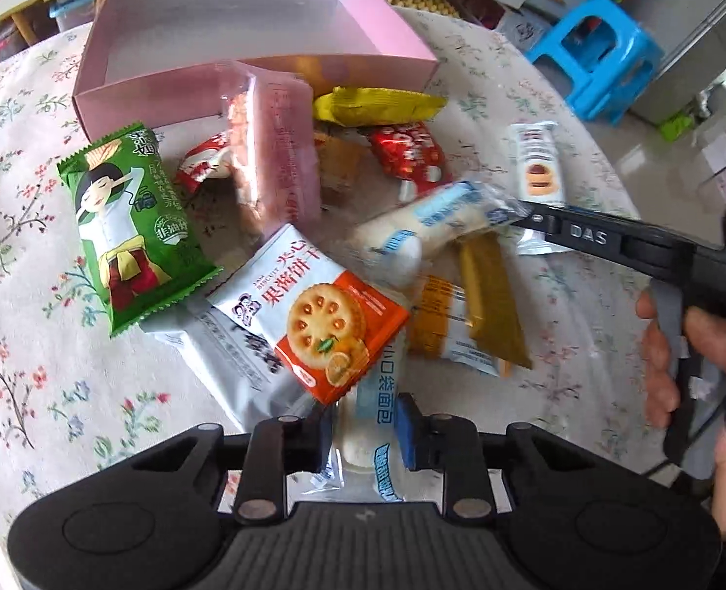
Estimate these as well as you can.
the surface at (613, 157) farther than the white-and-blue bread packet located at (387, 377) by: 91.2 cm
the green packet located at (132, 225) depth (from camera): 13.5 cm
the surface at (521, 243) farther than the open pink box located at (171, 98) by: 6.8 cm
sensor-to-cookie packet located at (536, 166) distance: 27.4 cm
